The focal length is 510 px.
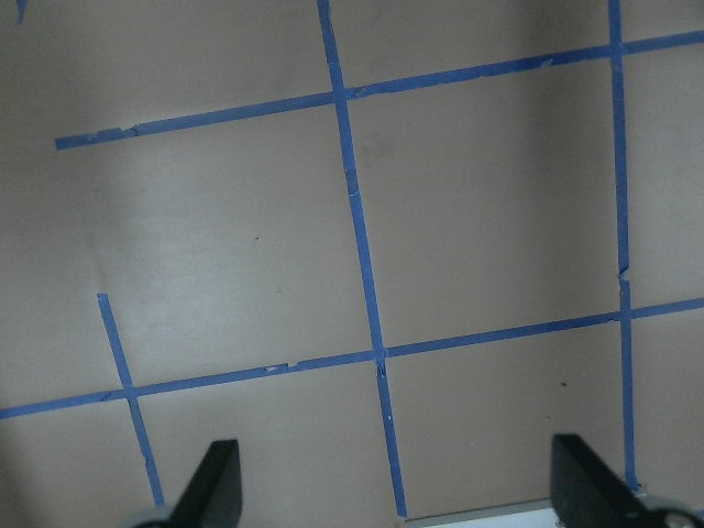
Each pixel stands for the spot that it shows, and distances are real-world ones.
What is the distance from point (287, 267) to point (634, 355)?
34.8cm

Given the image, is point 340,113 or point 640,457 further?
point 640,457

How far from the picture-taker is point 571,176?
0.455 meters

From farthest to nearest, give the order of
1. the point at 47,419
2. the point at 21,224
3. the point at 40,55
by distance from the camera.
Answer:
the point at 47,419 → the point at 21,224 → the point at 40,55

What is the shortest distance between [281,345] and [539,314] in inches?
9.80

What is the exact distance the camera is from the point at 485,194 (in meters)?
0.457

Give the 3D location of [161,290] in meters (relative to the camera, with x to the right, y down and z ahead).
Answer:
(-0.183, 0.028, 0.472)

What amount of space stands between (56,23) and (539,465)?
0.608 metres

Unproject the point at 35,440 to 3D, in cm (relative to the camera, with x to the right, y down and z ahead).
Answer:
(-32.3, 18.0, 50.6)

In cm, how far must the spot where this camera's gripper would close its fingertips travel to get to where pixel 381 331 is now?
32.8

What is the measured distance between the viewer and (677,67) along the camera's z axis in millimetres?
435

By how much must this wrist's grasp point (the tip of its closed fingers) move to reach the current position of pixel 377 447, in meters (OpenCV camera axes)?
(0.009, 0.130, 0.357)

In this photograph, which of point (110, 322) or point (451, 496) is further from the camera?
point (451, 496)

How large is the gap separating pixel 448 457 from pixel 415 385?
8.9 cm

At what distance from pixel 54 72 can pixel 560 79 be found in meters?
0.428

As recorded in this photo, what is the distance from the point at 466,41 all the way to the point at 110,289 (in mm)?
386

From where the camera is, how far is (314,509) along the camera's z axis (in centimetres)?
53.3

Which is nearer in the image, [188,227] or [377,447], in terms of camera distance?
[188,227]

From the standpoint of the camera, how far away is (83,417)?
501 mm

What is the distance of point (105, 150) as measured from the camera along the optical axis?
44.1 cm

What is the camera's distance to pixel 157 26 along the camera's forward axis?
1.374 ft

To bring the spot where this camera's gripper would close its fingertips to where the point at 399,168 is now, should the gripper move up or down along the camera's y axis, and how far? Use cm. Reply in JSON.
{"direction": "up", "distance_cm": 14.1}

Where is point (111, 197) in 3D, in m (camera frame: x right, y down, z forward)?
(-0.219, -0.056, 0.450)

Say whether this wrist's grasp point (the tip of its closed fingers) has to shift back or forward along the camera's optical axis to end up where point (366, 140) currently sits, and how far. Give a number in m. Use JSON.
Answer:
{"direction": "forward", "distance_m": 0.284}

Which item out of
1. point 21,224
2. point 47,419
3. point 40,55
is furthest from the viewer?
point 47,419

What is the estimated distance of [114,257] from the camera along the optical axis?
46.3 cm

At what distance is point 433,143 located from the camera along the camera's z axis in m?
0.446
